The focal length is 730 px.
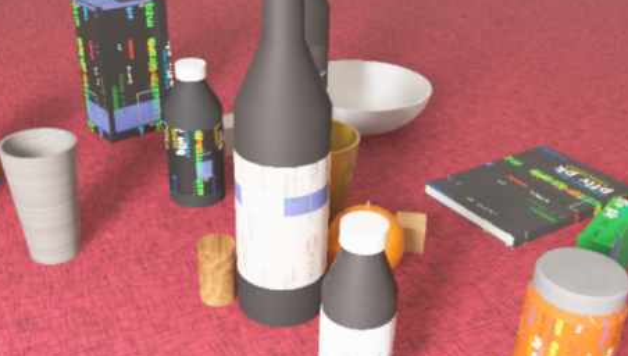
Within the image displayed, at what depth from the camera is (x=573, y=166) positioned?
2.868 feet

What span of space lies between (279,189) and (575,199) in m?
0.401

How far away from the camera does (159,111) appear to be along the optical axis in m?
0.955

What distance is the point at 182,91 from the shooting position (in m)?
0.740

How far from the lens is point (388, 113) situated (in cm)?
90.3

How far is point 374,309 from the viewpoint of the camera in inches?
17.97

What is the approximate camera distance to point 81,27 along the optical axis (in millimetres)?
888

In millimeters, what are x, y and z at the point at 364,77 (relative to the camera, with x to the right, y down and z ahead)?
(74, -146, 1066)

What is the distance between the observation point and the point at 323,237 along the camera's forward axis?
59.5cm

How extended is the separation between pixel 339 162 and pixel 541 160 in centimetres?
31.7

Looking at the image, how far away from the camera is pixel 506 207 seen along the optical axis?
2.556 feet

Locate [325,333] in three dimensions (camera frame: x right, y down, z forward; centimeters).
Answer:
(0.8, 10.2, 47.9)

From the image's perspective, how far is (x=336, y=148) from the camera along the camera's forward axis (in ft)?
2.486

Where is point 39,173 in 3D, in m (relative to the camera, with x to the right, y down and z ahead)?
(-0.236, -0.004, 0.634)
